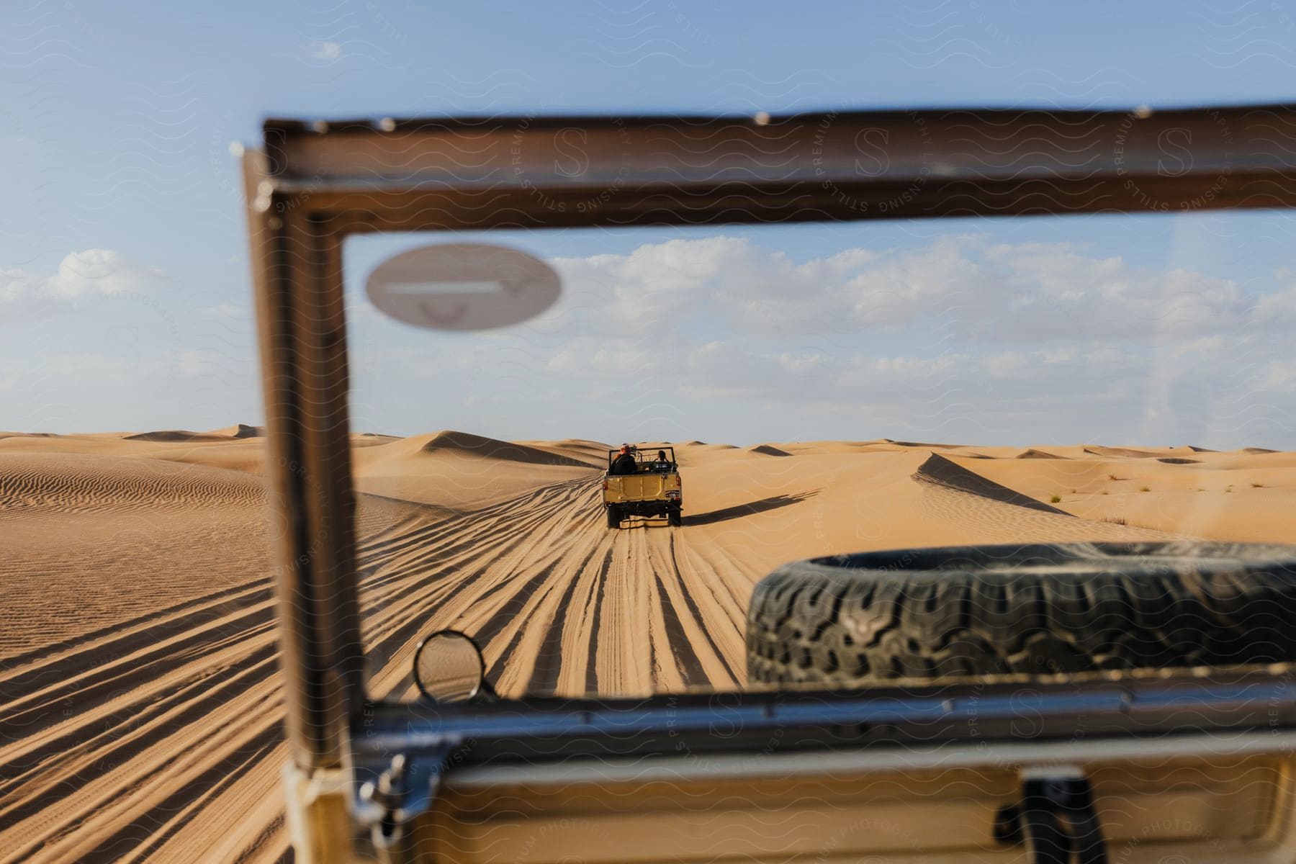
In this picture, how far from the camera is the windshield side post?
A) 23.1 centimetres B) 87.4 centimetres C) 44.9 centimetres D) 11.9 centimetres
B) 87.4 centimetres
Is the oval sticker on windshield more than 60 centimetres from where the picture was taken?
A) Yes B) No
A) Yes
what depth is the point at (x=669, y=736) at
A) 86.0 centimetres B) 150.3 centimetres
A) 86.0 centimetres
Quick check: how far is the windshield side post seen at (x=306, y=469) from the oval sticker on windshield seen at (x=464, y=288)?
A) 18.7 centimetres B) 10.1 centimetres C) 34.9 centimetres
A) 18.7 centimetres
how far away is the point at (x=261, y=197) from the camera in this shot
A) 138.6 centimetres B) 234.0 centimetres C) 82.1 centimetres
C) 82.1 centimetres
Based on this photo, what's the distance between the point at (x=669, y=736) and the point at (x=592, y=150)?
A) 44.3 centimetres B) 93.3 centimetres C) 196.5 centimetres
A) 44.3 centimetres
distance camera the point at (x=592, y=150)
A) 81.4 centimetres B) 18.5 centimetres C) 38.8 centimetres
A) 81.4 centimetres
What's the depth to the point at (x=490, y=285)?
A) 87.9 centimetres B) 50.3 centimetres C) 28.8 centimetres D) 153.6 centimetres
A) 87.9 centimetres
